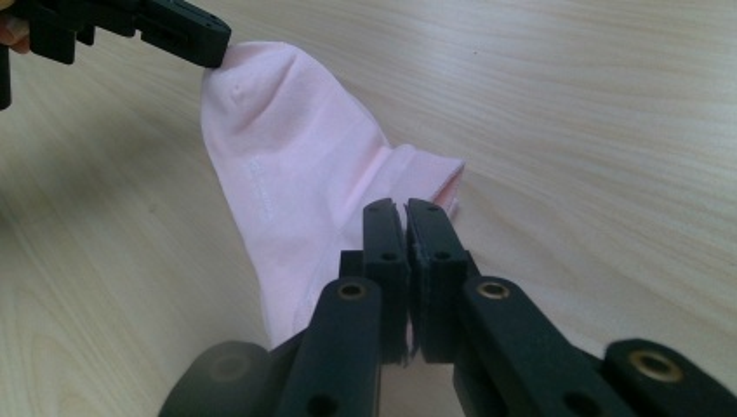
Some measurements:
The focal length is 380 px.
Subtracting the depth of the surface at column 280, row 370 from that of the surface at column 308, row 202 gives 120 mm.
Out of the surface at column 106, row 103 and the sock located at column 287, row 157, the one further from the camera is the surface at column 106, row 103.
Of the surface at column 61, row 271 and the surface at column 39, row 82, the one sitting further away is the surface at column 39, row 82.
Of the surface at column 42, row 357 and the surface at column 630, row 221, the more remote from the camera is the surface at column 42, row 357.
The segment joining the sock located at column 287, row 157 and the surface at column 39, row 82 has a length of 318 mm.
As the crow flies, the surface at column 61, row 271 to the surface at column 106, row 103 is 157 mm.
